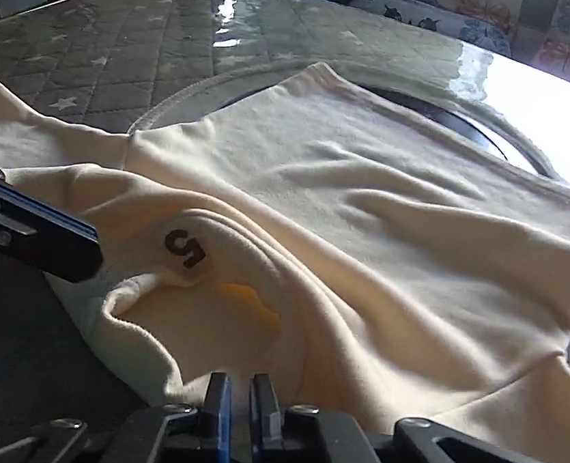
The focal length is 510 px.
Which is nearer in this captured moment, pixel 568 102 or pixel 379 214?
pixel 379 214

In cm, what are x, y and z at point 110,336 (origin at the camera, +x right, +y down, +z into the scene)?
(-6.2, 3.7, 17.0)

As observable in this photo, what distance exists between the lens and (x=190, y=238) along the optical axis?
203mm

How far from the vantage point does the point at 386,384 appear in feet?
0.553

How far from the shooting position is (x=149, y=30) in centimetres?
54.5

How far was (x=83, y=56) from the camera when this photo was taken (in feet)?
1.576

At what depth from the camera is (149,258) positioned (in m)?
0.210

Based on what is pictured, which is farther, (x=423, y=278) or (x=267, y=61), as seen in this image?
(x=267, y=61)

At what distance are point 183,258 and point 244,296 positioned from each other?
0.030 metres

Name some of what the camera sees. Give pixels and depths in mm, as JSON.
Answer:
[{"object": "dark logo", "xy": [183, 250], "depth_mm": 206}]

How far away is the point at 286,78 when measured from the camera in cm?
44.3

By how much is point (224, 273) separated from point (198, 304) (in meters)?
0.018

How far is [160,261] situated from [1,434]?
99mm

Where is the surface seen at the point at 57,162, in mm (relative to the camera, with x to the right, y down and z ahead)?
(-149, -47, 309)

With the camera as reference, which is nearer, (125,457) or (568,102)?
(125,457)

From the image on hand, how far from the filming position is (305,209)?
290mm

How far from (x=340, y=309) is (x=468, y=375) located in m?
0.062

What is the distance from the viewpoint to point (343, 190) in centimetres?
30.9
